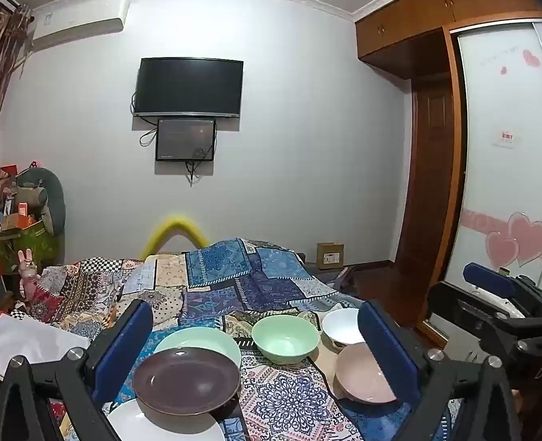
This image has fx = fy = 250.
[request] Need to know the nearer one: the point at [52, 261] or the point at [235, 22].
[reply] Of the point at [235, 22] and the point at [52, 261], the one nearer the lens is the point at [52, 261].
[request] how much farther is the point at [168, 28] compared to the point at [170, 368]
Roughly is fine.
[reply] The additional distance from the camera to the point at [168, 28], beyond the point at [170, 368], is 0.9 m.
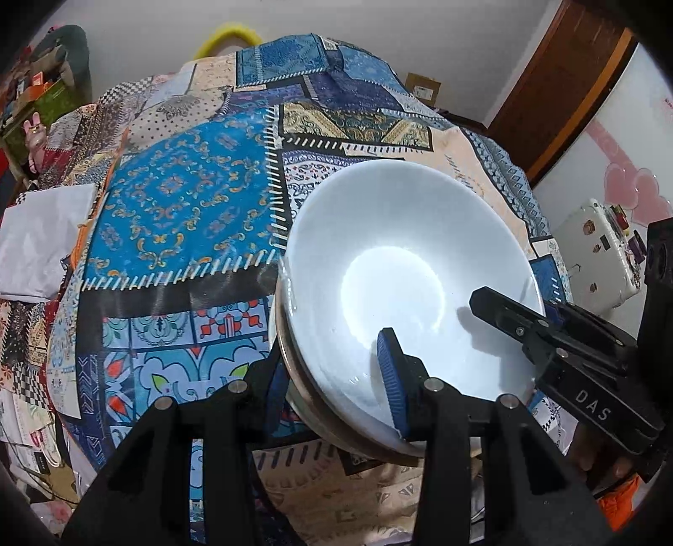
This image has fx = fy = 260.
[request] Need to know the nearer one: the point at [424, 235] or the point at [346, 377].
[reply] Of the point at [346, 377] and the point at [424, 235], the one nearer the lens is the point at [346, 377].
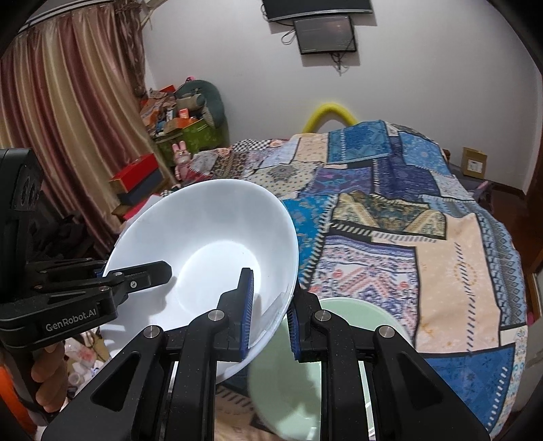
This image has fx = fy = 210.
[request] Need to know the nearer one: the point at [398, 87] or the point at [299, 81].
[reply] Of the point at [299, 81] and the point at [398, 87], the one nearer the lens is the point at [398, 87].
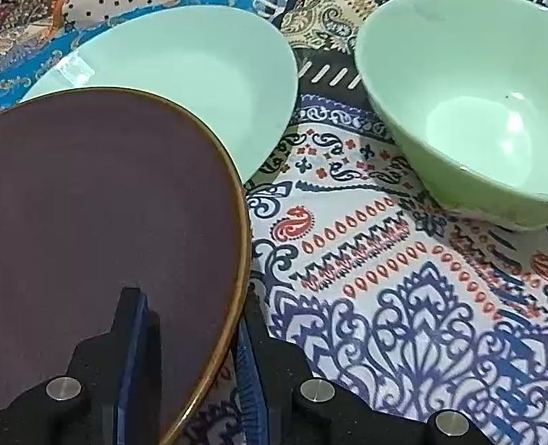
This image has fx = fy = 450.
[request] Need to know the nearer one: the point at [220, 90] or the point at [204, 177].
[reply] Of the point at [204, 177] and the point at [220, 90], the one nearer the lens is the point at [204, 177].
